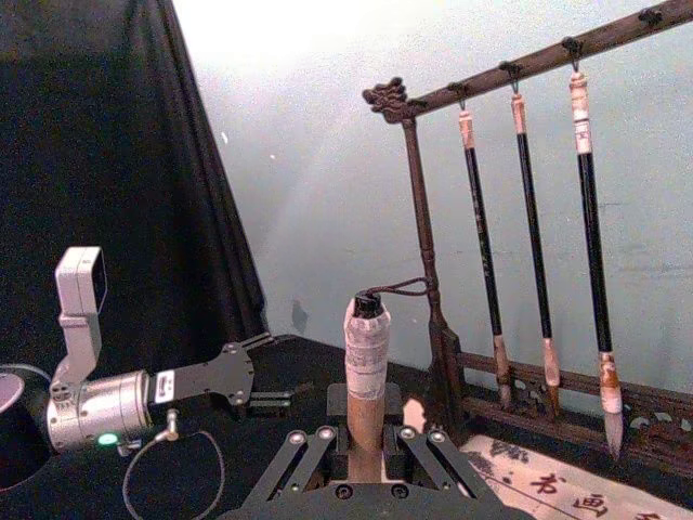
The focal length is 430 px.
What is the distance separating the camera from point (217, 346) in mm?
1008

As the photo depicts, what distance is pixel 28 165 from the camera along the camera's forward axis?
2.648ft

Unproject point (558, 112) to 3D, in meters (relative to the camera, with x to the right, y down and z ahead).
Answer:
(0.202, -0.140, 0.399)

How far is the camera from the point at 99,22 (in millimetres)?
874

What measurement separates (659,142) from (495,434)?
0.311 m

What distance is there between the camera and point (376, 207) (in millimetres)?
635

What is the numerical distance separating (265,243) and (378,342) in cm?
83.6

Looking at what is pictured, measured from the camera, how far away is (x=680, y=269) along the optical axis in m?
0.357

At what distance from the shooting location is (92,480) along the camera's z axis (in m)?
0.580

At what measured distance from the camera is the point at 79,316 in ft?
1.068

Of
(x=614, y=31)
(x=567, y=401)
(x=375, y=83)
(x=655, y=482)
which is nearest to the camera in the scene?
(x=614, y=31)

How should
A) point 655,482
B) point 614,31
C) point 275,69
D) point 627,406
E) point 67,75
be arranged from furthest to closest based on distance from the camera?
1. point 67,75
2. point 275,69
3. point 655,482
4. point 627,406
5. point 614,31

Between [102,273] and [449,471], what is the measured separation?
324mm

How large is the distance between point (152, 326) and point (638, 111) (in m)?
0.922

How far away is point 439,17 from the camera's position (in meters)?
0.466

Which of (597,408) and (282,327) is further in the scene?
(282,327)

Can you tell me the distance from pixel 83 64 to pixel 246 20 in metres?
0.370

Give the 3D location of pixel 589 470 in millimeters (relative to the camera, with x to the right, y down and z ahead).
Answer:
(212, 182, 365)

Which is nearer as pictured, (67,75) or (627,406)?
(627,406)

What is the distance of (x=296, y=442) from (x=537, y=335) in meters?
0.423

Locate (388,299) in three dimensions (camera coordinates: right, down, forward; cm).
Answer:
(6.9, 6.1, 66.6)

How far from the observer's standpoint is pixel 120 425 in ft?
1.231

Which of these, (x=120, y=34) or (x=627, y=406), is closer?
(x=627, y=406)
